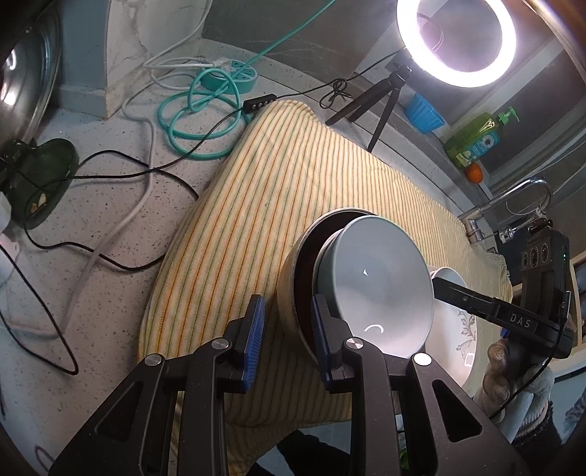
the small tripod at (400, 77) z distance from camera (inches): 11.2
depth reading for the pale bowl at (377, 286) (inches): 6.0
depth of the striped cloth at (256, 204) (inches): 9.1
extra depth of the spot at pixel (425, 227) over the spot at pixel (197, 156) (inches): 4.3
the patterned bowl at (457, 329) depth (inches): 10.3
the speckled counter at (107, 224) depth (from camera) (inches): 7.1
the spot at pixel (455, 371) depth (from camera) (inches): 8.8
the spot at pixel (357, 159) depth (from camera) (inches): 13.5
